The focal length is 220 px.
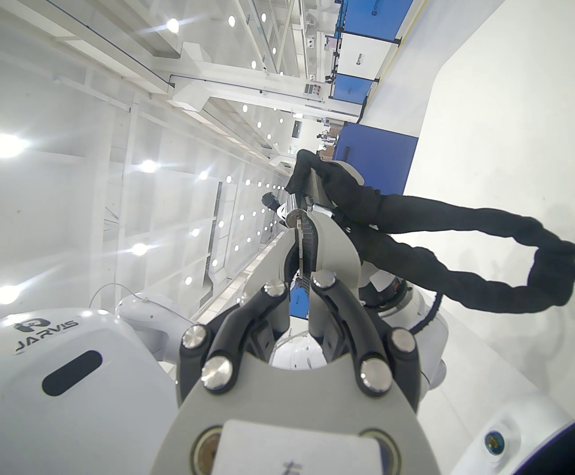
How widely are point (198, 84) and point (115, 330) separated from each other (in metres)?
4.11

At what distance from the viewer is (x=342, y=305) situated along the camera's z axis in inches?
3.11

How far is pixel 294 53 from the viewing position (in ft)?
17.79

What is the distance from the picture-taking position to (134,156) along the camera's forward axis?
309.7 centimetres

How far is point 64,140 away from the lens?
2277 mm

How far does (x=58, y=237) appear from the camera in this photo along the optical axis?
2.43m

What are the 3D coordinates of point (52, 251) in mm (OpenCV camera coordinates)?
(-2847, 307, 2400)

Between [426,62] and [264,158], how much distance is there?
4.14m

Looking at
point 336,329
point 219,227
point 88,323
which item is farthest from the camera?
point 219,227

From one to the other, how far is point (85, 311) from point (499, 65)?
0.79 metres

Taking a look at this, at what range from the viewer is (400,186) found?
1.14 meters

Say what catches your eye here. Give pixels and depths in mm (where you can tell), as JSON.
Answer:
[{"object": "keyhole", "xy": [295, 219]}, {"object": "key", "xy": [300, 257], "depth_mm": 116}]

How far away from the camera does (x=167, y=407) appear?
0.28 m

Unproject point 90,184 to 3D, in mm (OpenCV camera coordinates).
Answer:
(-2534, -536, 2619)

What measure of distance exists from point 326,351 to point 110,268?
4.09 meters

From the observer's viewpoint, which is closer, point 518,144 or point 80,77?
point 518,144

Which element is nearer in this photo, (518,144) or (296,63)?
(518,144)

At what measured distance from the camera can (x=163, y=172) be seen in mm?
3637
